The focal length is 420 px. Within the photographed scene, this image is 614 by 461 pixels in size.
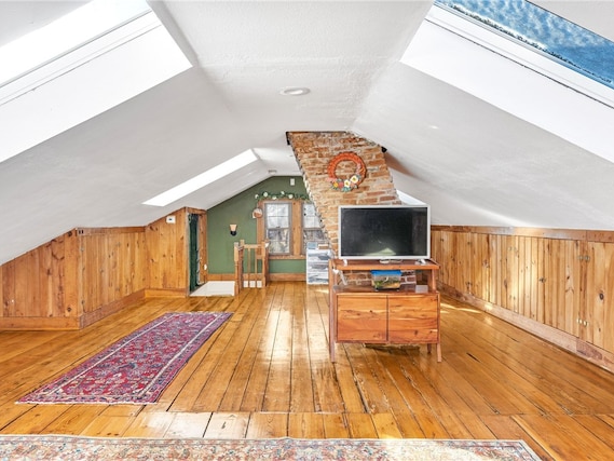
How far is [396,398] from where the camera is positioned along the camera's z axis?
299cm

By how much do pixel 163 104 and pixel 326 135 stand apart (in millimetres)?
2089

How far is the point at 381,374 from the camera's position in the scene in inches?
137

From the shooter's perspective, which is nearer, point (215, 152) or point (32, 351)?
point (32, 351)

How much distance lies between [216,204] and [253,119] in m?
5.43

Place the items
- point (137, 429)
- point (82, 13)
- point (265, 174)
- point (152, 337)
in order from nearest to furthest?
1. point (82, 13)
2. point (137, 429)
3. point (152, 337)
4. point (265, 174)

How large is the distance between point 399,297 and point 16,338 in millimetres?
4082

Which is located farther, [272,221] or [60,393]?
[272,221]

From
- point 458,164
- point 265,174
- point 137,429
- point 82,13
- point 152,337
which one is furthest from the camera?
point 265,174

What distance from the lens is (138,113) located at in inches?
110

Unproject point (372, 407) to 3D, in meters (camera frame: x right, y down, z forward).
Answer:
(0.44, 1.19, 2.84)

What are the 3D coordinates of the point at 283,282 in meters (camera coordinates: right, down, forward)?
(-0.51, 1.09, 8.88)

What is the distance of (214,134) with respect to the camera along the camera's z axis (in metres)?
4.09

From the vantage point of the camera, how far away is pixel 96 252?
5.39 metres

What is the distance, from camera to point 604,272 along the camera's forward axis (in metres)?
3.64

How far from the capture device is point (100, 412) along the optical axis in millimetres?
2712

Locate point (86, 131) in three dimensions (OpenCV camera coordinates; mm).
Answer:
(-1411, -636, 2651)

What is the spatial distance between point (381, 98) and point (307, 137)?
1.46m

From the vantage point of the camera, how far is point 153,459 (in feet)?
7.20

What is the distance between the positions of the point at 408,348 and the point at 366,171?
185 cm

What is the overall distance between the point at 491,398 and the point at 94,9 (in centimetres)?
339

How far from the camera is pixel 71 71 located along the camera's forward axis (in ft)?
7.39

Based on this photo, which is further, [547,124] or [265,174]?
[265,174]
